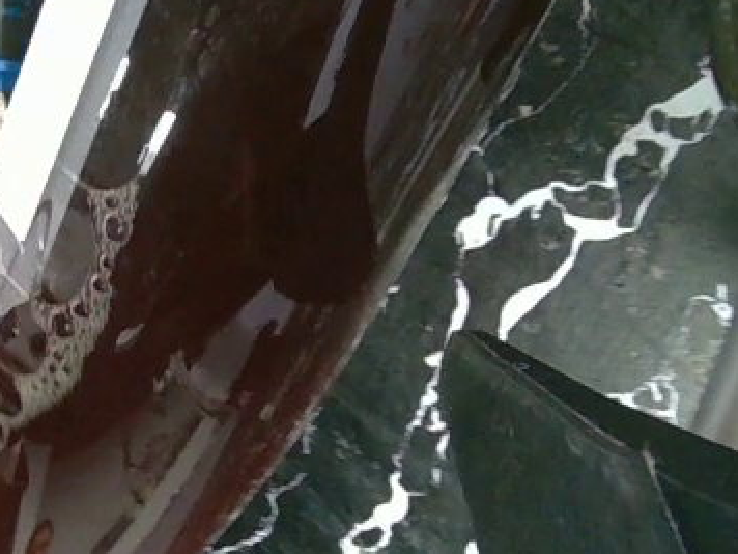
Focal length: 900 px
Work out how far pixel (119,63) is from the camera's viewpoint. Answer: 120 mm
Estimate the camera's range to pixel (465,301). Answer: 308 mm
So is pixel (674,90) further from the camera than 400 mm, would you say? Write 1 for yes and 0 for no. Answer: 0
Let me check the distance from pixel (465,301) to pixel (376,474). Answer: 74 mm
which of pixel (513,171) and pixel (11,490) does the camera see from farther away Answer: pixel (513,171)
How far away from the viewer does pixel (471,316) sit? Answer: 308 mm
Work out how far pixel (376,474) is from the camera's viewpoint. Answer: 334 mm
